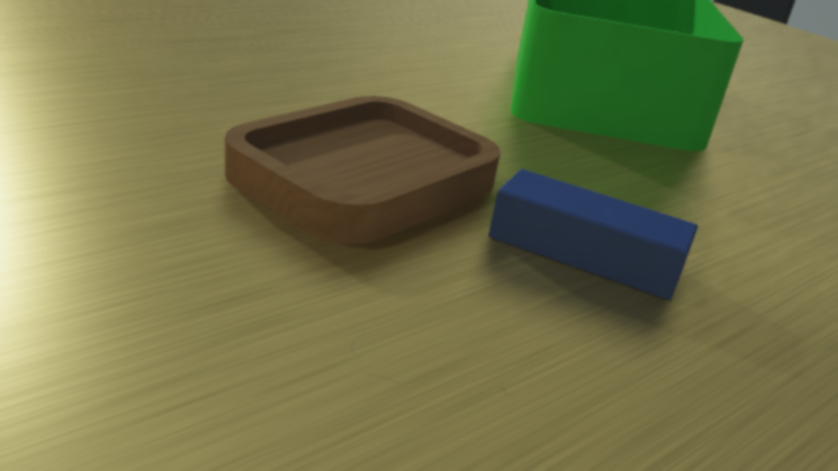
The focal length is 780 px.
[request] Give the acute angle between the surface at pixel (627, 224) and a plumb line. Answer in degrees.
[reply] Roughly 89 degrees.
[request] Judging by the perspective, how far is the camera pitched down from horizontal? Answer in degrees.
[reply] Roughly 29 degrees.
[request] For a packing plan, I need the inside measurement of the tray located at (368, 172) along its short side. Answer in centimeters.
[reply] Roughly 6.3 centimetres.
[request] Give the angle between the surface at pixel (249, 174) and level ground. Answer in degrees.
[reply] Roughly 90 degrees.
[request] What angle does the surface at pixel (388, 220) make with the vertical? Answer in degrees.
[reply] Roughly 0 degrees.
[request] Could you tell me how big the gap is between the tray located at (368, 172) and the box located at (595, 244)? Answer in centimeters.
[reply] Roughly 1.5 centimetres.
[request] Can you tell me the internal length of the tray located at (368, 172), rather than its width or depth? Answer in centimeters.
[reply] Roughly 8.1 centimetres.
